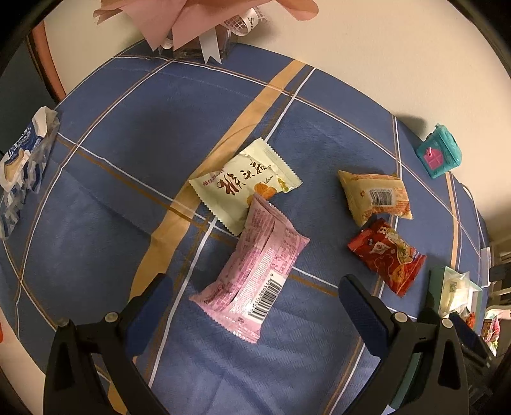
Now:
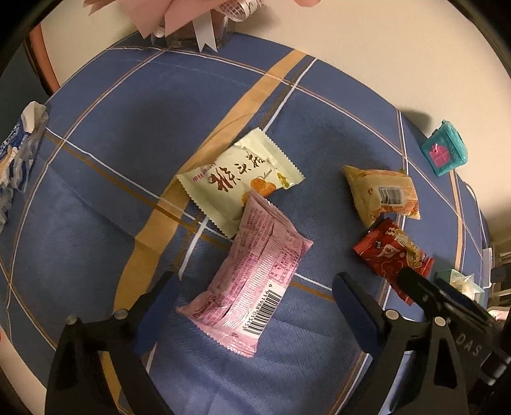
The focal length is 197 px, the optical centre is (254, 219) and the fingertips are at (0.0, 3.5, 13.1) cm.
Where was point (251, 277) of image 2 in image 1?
[255, 267]
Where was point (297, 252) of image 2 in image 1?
[295, 247]
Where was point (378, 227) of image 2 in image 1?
[371, 226]
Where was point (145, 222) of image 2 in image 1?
[160, 221]
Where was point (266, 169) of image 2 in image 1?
[268, 175]
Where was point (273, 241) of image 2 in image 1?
[274, 236]
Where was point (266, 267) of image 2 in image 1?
[268, 259]
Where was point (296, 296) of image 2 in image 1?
[295, 288]
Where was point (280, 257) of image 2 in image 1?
[280, 251]
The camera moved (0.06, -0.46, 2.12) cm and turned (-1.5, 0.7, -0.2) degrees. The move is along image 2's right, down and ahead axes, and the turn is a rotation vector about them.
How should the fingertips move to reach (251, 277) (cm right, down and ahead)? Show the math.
Match in image 1: (255, 267)
Lens distortion: small
Corrected for the turn = (255, 267) rotated by (1.5, -0.7, 0.2) degrees = (252, 262)
Disparity in y = 262 - 277 = -15 px
Pixels from centre = 262 - 219 = 43 px
Depth = (focal length * move down - pixels from centre * move ahead) / disparity = (197 * (-0.46) - 43 * 2.12) / (-15) = (-90.62 - 91.16) / (-15) = -181.78 / (-15) = 12.1 cm
Right of the camera = (x - centre x) * depth / focal length = (251 - 254) * 12.1 / 197 = -0.2 cm
Down from the camera = (y - centre y) * depth / focal length = (277 - 219) * 12.1 / 197 = 3.6 cm
From the fingertips = (right, down, depth) - fingertips = (-0.2, 3.6, 12.1) - (0.0, 3.5, 13.1) = (-0.2, 0.1, -1.0) cm
Would the fingertips close on that exact spot? yes
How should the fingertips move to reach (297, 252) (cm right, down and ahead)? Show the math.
Match in image 1: (295, 247)
Lens distortion: small
Corrected for the turn = (295, 247) rotated by (1.5, -0.7, 0.2) degrees = (292, 242)
Disparity in y = 242 - 252 = -10 px
Pixels from centre = 242 - 219 = 23 px
Depth = (focal length * move down - pixels from centre * move ahead) / disparity = (197 * (-0.46) - 23 * 2.12) / (-10) = (-90.62 - 48.76) / (-10) = -139.38 / (-10) = 13.9 cm
Right of the camera = (x - centre x) * depth / focal length = (297 - 254) * 13.9 / 197 = 3.0 cm
Down from the camera = (y - centre y) * depth / focal length = (252 - 219) * 13.9 / 197 = 2.3 cm
From the fingertips = (right, down, depth) - fingertips = (3.0, 2.3, 13.9) - (0.0, 3.5, 13.1) = (3.0, -1.2, 0.8) cm
Would the fingertips close on that exact spot? maybe
